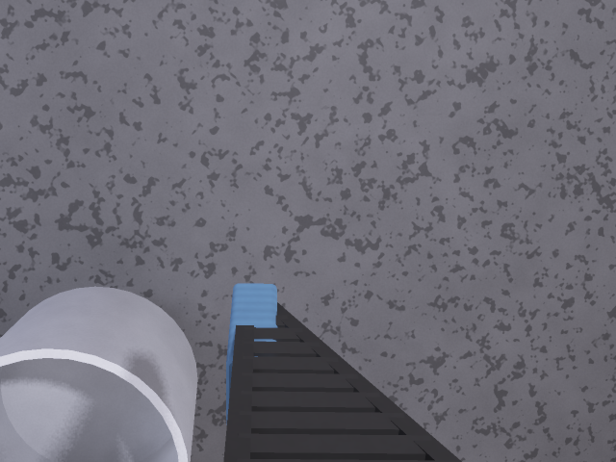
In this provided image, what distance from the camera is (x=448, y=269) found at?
28.4 cm

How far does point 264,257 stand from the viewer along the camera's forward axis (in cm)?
27.1

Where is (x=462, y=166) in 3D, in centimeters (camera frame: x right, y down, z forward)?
(6.8, -2.9, 27.6)

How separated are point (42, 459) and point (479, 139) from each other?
0.782 ft

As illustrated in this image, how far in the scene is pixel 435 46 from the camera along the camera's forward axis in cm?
26.6

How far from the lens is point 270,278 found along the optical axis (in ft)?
0.90

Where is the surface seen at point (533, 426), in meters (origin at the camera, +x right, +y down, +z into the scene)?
(0.109, 0.094, 0.303)

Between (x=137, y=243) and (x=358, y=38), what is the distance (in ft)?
0.42

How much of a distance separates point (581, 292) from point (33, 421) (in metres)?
0.26

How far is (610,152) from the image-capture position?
11.22 inches

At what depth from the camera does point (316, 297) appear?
0.28 meters

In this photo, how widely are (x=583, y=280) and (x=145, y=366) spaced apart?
20.4 centimetres

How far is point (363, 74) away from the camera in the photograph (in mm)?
264

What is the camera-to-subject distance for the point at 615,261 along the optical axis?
0.29 metres
